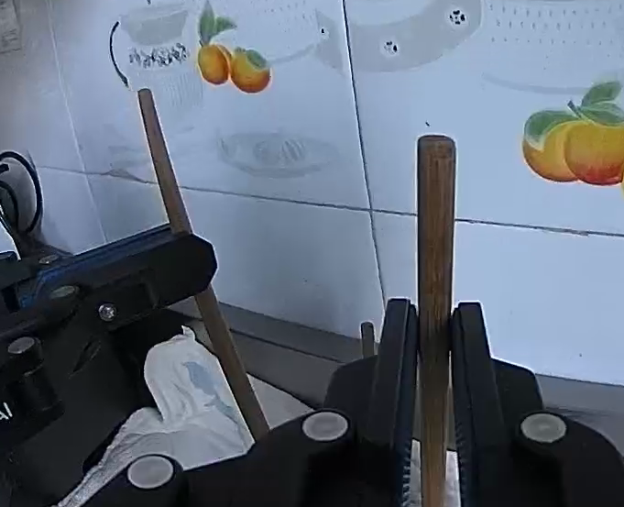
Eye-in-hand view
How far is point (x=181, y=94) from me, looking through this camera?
roughly 40.5 centimeters
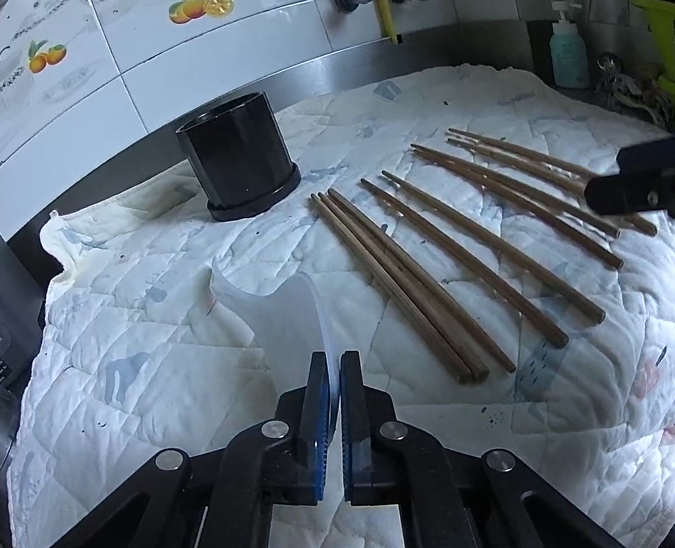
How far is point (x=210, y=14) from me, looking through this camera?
roughly 39.2 centimeters
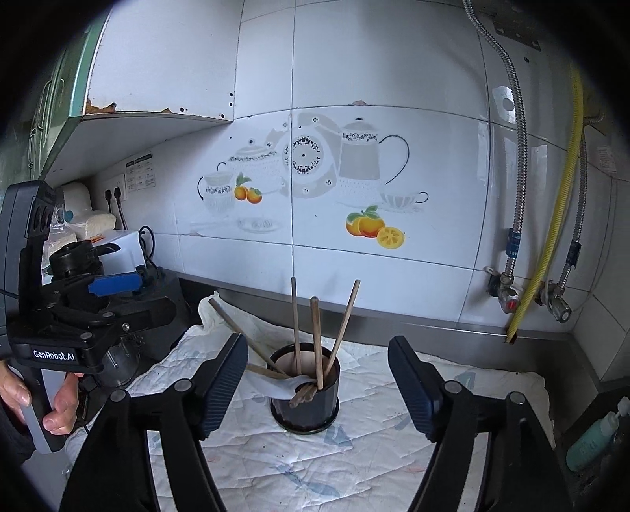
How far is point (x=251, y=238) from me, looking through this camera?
roughly 47.9 centimeters
